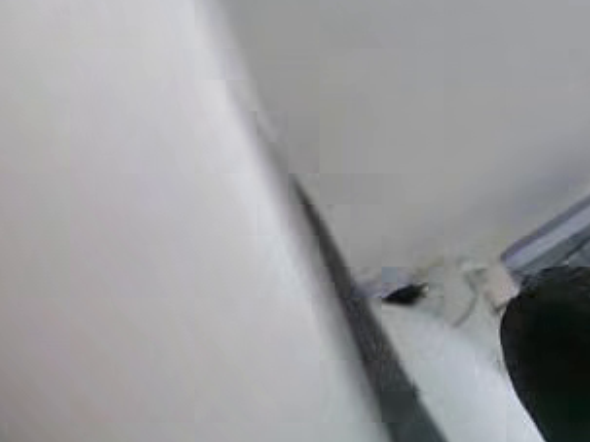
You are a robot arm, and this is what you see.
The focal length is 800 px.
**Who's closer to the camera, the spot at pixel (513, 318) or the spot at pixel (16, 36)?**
the spot at pixel (16, 36)

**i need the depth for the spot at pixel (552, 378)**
9.2cm

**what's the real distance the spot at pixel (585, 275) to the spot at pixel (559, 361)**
1.0cm

